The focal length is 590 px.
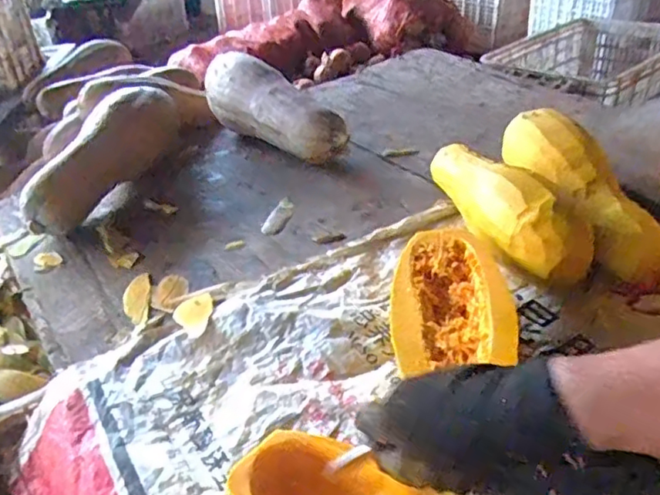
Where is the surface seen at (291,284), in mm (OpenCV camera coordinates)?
(-45, 43, 683)

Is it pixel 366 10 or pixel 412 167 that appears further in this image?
pixel 366 10

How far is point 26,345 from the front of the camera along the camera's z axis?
0.75m

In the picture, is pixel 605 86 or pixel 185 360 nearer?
pixel 185 360

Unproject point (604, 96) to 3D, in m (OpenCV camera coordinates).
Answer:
(0.616, -0.338, 1.316)

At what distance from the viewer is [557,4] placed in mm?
2273

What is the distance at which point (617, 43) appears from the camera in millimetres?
1890

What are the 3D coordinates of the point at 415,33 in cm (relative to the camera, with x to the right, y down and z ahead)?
(31.4, -78.2, 214.8)

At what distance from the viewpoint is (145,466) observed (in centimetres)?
50.6

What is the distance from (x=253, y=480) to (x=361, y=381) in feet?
0.57

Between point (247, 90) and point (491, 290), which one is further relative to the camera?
point (247, 90)

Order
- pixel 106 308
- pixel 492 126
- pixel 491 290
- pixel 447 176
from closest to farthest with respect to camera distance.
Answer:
1. pixel 491 290
2. pixel 106 308
3. pixel 447 176
4. pixel 492 126

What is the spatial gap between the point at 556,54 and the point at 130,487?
5.900 feet

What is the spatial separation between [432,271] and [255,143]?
0.52 m

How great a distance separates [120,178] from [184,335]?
393 mm

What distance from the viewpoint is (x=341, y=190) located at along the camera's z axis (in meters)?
0.87

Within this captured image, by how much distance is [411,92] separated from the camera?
118.3 centimetres

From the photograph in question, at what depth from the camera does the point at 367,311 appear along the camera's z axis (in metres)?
0.64

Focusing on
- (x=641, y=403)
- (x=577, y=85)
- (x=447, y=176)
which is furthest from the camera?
(x=577, y=85)

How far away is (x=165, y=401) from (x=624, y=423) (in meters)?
0.42

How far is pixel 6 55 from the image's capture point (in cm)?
181.9

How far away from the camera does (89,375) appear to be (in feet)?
1.97

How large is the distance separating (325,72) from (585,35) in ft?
2.84
